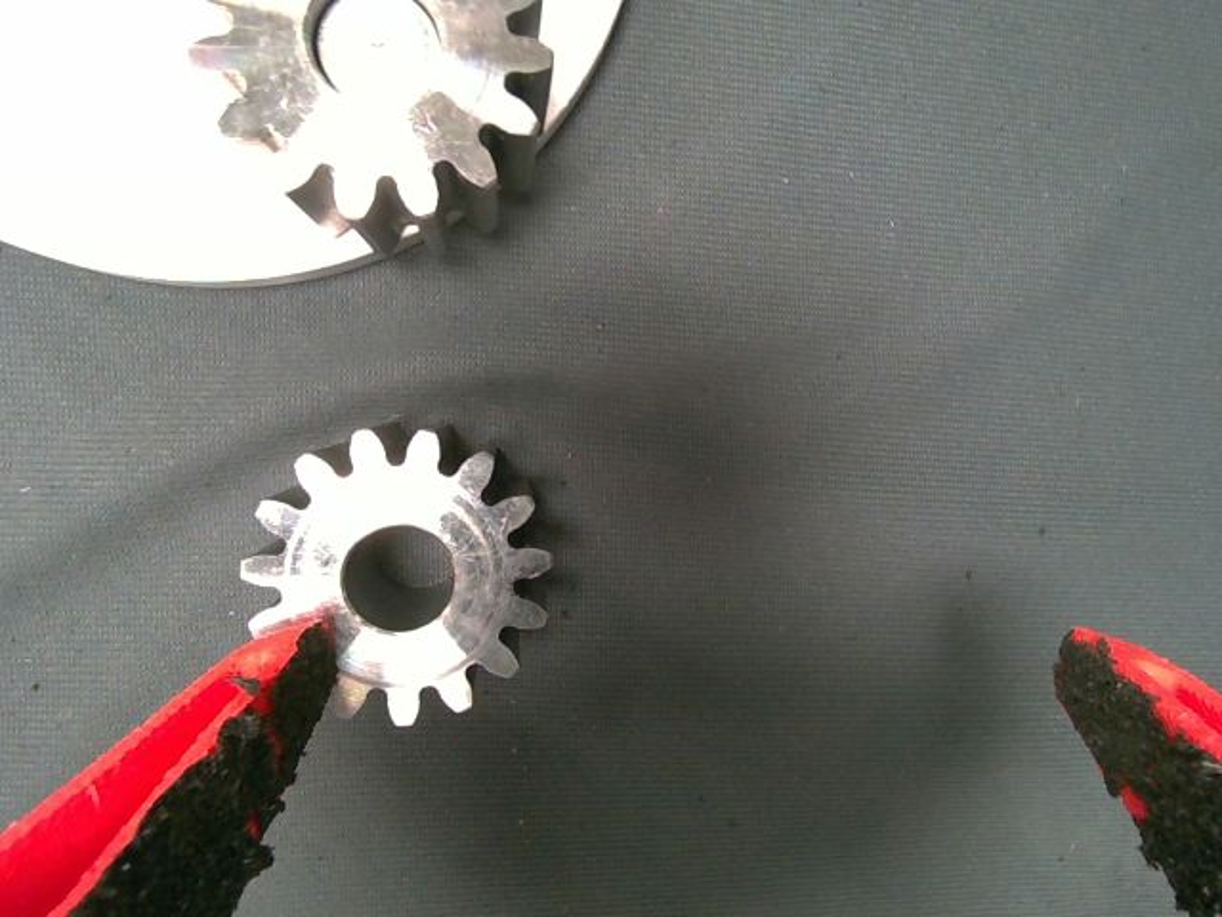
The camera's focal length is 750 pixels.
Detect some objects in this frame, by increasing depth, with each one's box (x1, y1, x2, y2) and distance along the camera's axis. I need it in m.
silver metal gear: [193, 0, 552, 254], 0.087 m
white round plate: [0, 0, 622, 285], 0.104 m
silver metal gear: [241, 430, 552, 726], 0.107 m

